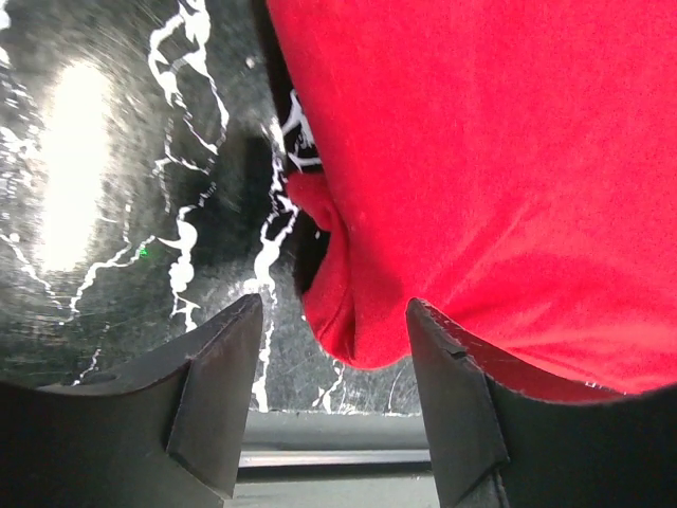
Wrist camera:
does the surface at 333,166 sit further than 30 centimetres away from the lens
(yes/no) No.
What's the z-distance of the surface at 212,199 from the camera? 15.8 centimetres.
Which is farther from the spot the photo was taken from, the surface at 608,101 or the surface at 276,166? The surface at 608,101.
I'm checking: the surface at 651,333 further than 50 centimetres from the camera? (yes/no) No.
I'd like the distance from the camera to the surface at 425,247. 15.5 centimetres.
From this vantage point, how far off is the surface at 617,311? 23.8 centimetres.
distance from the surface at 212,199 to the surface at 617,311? 23.2 centimetres.
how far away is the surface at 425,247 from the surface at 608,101 12.8 centimetres.
